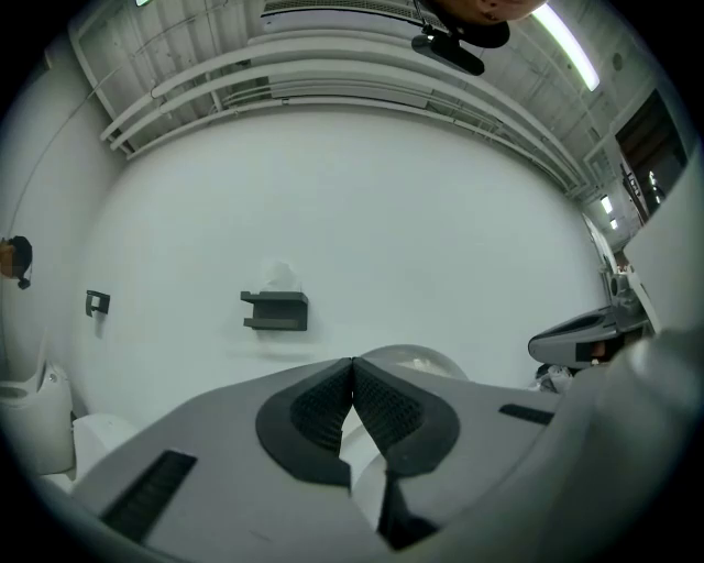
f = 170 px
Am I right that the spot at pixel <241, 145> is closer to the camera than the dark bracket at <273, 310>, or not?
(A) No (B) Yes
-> A
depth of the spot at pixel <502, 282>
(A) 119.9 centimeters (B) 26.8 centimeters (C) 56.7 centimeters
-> C
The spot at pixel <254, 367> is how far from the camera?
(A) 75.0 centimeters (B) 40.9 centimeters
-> B
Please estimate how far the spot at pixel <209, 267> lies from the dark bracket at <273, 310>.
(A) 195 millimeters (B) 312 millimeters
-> B
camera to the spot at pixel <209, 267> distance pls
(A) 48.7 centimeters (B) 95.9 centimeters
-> A
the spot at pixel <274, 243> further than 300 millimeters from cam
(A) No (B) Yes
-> B
